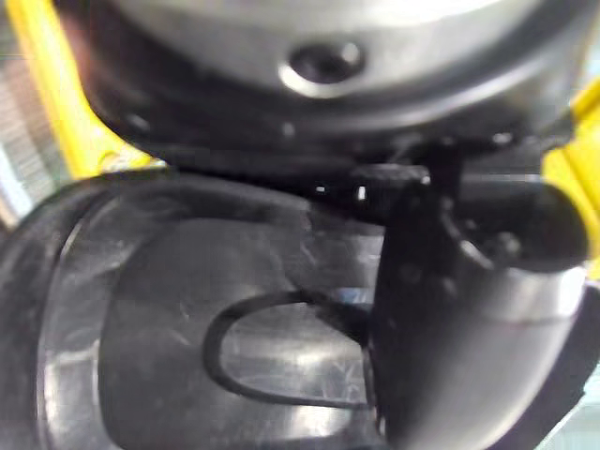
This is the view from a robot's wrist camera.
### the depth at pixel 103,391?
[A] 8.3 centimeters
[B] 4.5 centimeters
[A] 8.3 centimeters

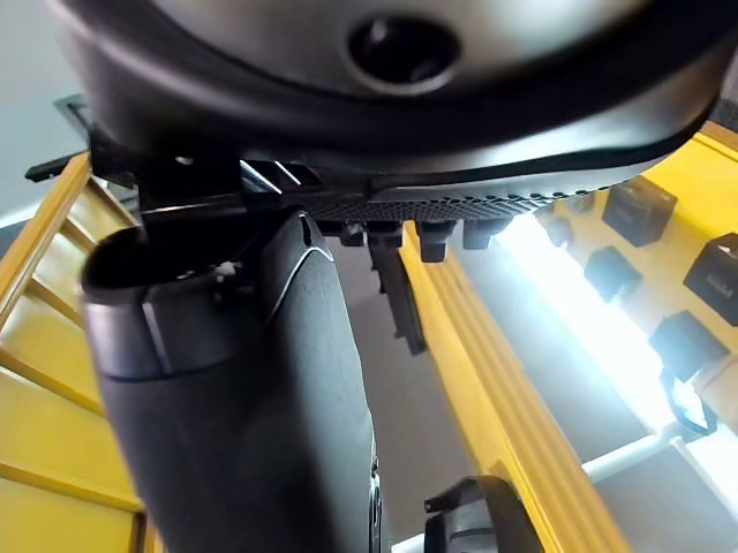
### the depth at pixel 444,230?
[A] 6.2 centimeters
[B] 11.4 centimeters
[B] 11.4 centimeters

